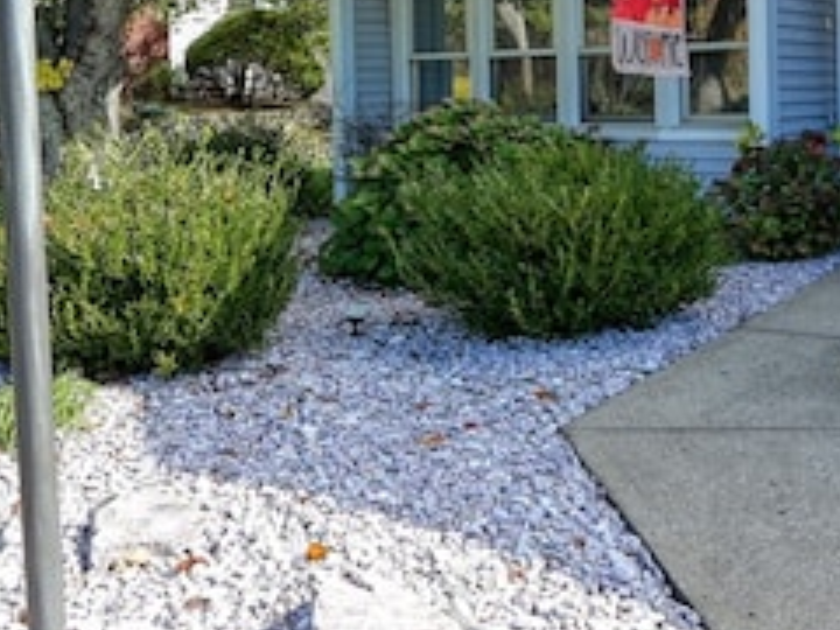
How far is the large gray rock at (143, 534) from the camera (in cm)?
329.9
